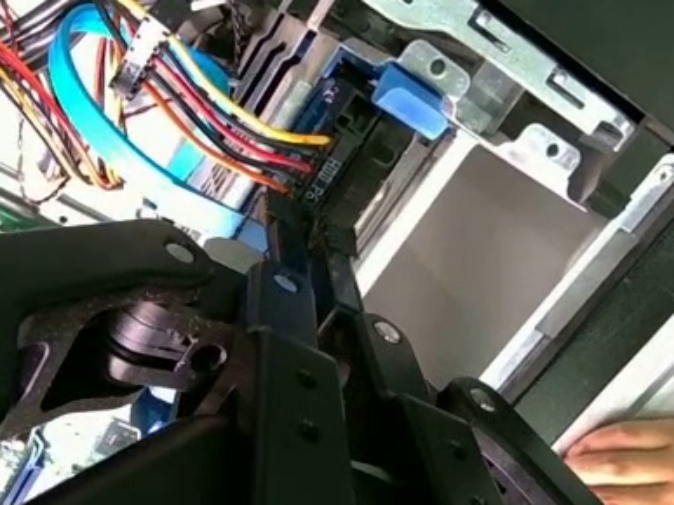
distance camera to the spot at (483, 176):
27.3 cm
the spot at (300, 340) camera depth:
10.7 cm
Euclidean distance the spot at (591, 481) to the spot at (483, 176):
23.1 cm
